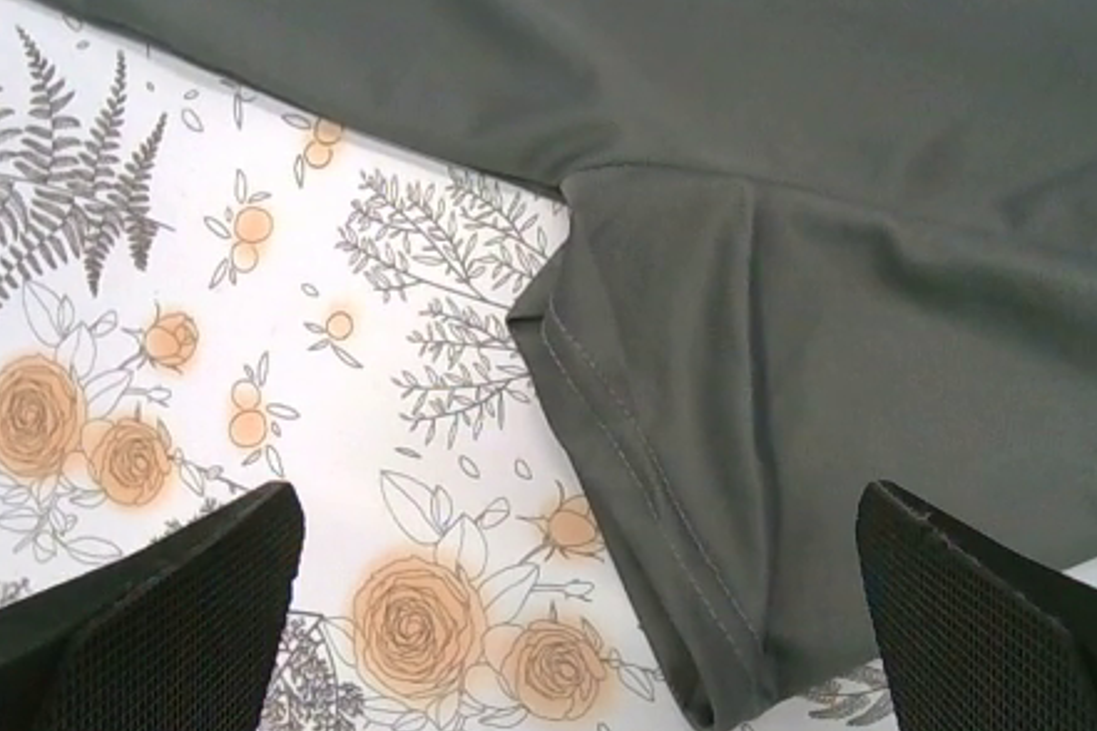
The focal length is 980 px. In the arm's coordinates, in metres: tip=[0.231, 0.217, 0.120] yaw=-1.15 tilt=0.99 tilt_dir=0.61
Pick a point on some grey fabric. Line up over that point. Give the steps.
Grey fabric: pixel (968, 170)
Spot straight below the gripper: (687, 493)
Error right in the image ≈ 0.067 m
Error up in the image ≈ 0.079 m
Image right, in the arm's axes = (cos(yaw), sin(yaw)) = (cos(-1.15), sin(-1.15)) = (0.408, -0.913)
Image up, in the arm's axes = (-sin(yaw), cos(yaw)) = (0.913, 0.408)
Move = error right · image right + error up · image up = 0.067 · (0.408, -0.913) + 0.079 · (0.913, 0.408) = (0.099, -0.029) m
New position = tip + move = (0.231, 0.217) + (0.099, -0.029) = (0.330, 0.188) m
Distance to move = √(0.099² + (-0.029)²) = 0.103 m
Lined up before the move (within 0.02 m)? 0.103 ≥ 0.02, so no
